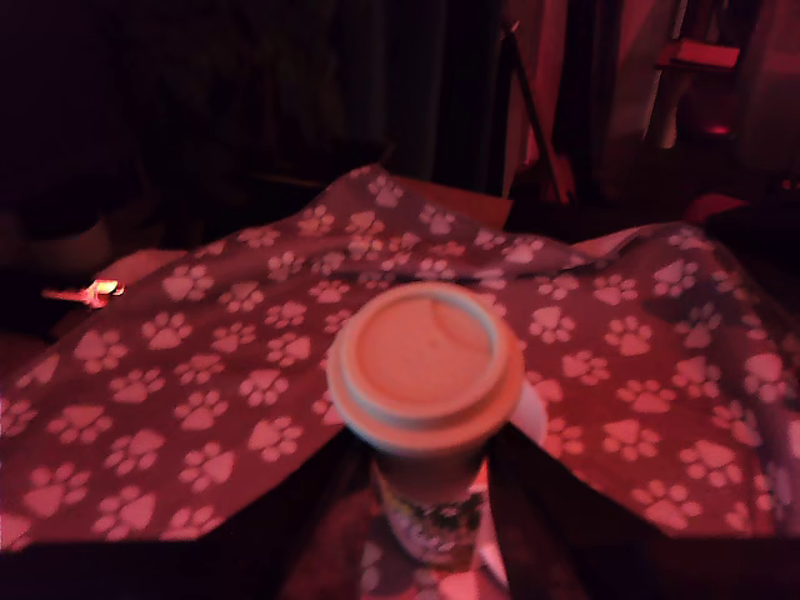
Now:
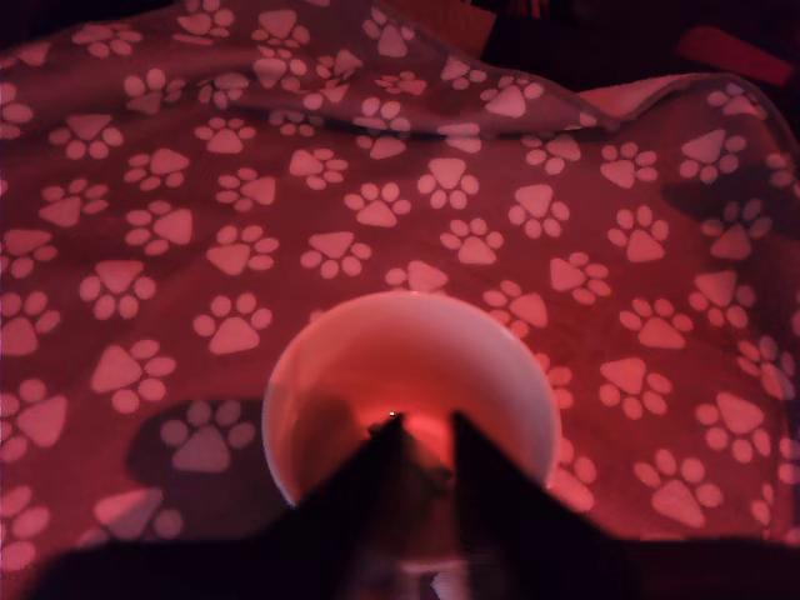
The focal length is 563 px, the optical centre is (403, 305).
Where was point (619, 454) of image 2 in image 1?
[620, 483]
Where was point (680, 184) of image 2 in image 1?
[656, 299]
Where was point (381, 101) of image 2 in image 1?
[434, 261]
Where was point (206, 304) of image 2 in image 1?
[320, 394]
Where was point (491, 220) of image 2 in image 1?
[517, 333]
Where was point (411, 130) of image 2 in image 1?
[455, 277]
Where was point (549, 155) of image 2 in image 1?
[555, 287]
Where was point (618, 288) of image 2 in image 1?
[615, 373]
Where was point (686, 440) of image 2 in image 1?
[673, 473]
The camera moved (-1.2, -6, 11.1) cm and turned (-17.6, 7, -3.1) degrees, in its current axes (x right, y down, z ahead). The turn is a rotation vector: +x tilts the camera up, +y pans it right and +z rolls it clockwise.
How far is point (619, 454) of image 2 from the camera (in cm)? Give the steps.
Match in image 1: (620, 483)
Lens distortion: small
With the camera's turn undone = (620, 483) rotated by (17.6, -7, 3.1) degrees = (531, 310)
Disparity in y = 310 - 454 = -144 px
Pixels from centre = 310 - 305 = 5 px
Depth = (focal length * move down - pixels from centre * move ahead) / disparity = (563 * (-6) - 5 * 11.1) / (-144) = (-3378 - 55.5) / (-144) = -3433.5 / (-144) = 23.8 cm
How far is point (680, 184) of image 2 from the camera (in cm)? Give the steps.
Match in image 1: (656, 299)
Lens distortion: small
With the camera's turn undone = (656, 299) rotated by (17.6, -7, 3.1) degrees = (591, 136)
Disparity in x = 591 - 680 = -89 px
Pixels from centre = 591 - 403 = 188 px
Depth = (focal length * move right - pixels from centre * move ahead) / disparity = (563 * (-1.2) - 188 * 11.1) / (-89) = (-675.6 - 2086.8) / (-89) = -2762.4 / (-89) = 31.0 cm
